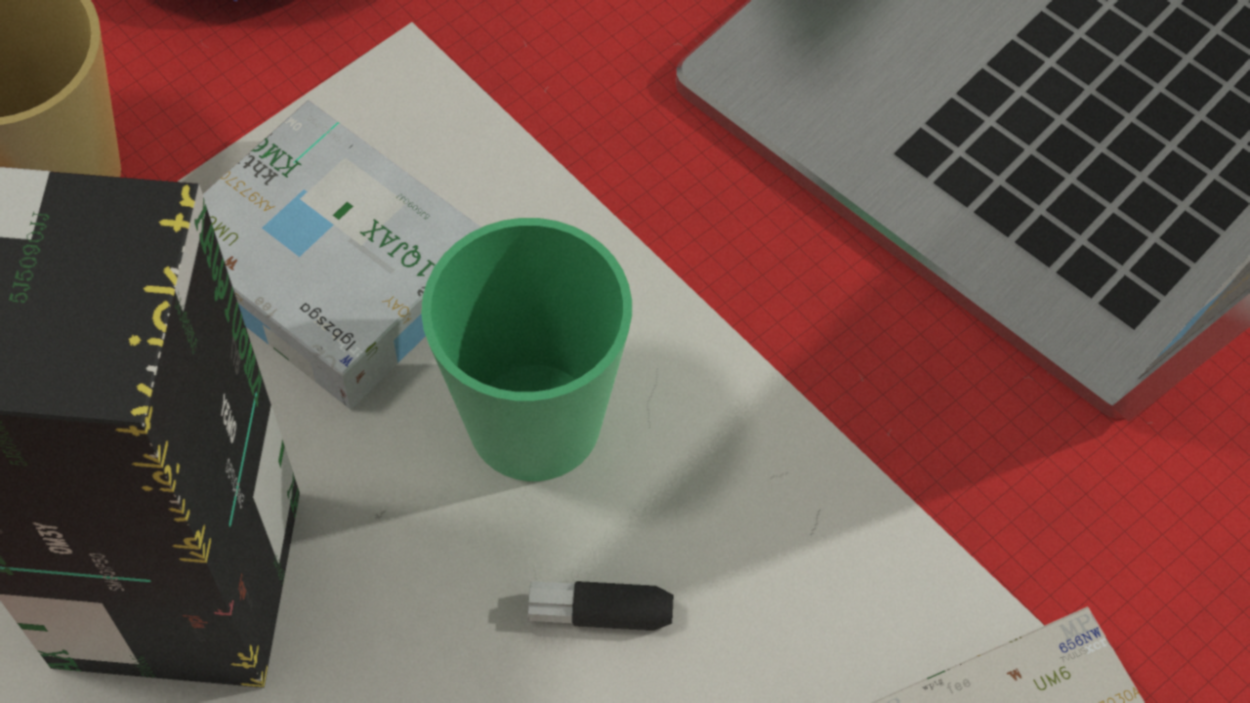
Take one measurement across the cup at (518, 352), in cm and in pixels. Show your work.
True span ~ 6.4 cm
Opposite edges: (446, 384), (631, 303)
Apparent span = sqrt((631 - 446)**2 + (384 - 303)**2) = 202 px
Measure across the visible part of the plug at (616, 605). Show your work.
True span ~ 4.8 cm
Opposite edges: (528, 600), (672, 609)
Apparent span = sqrt((672 - 528)**2 + (609 - 600)**2) = 144 px
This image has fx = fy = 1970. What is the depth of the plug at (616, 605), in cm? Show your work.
Depth = focal length * true span / apparent span = 1970 * 4.8 / 144 = 65.7 cm
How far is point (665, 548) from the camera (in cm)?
67.9
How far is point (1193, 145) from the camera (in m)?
0.745
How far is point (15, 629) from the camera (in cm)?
66.2
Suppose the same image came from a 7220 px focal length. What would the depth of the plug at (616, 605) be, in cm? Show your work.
Depth = focal length * true span / apparent span = 7220 * 4.8 / 144 = 240.7 cm
